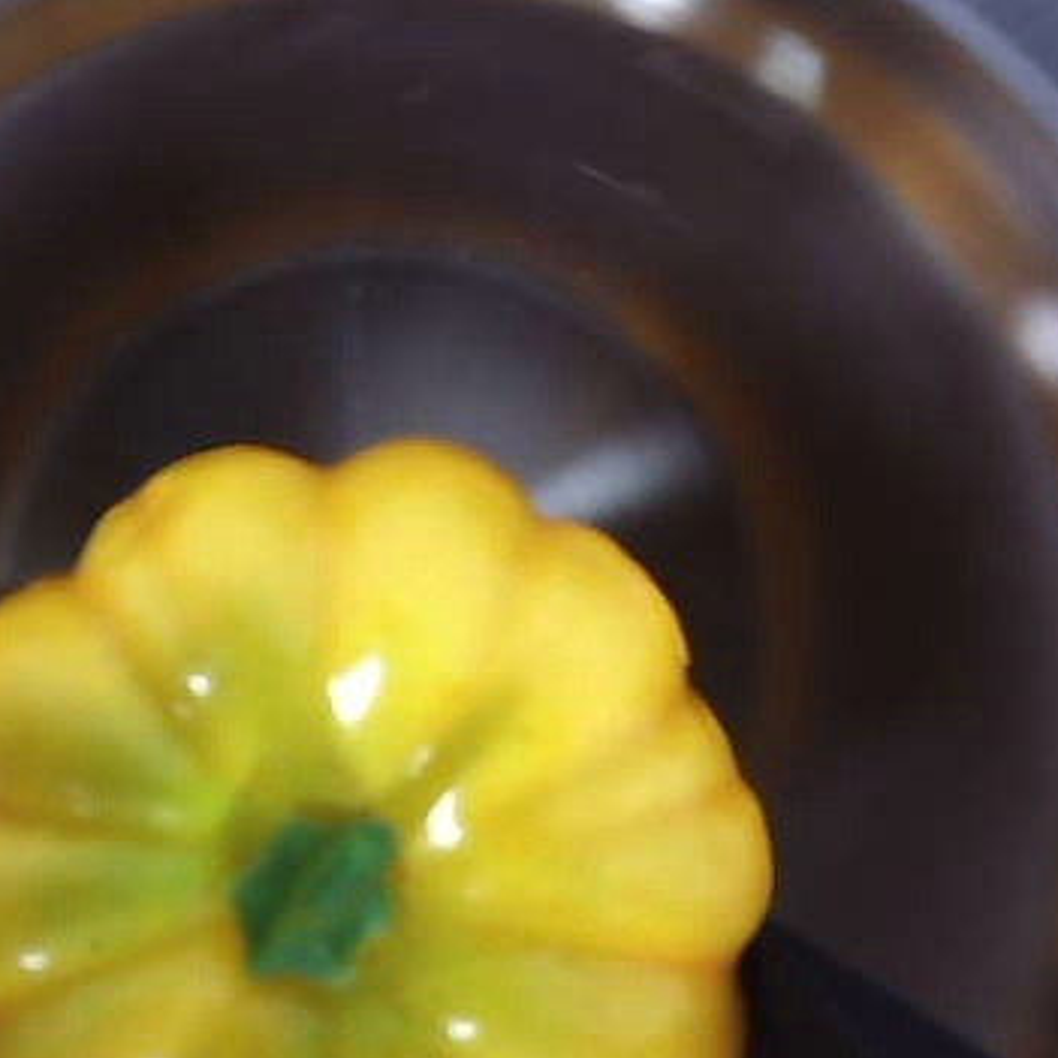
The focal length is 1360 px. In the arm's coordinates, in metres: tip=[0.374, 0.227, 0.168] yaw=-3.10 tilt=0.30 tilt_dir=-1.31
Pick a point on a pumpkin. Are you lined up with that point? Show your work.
Pumpkin: at (342, 878)
Where the gripper would land: (342, 970)
Offset right in the picture ≈ 0.001 m
Offset up in the picture ≈ 0.015 m
Picture right, in the arm's axes = (cos(yaw), sin(yaw)) = (cos(-3.10), sin(-3.10)) = (-0.999, -0.042)
Picture up, in the arm's axes = (-sin(yaw), cos(yaw)) = (0.042, -0.999)
Move = offset right × picture right + offset up × picture up = 0.001 × (-0.999, -0.042) + 0.015 × (0.042, -0.999) = (0.000, -0.015) m
Target = tip + move = (0.374, 0.227) + (0.000, -0.015) = (0.374, 0.212) m
Distance to move = √(0.000² + (-0.015)²) = 0.015 m
Lined up (within 0.02 m)? 0.015 < 0.02, so yes
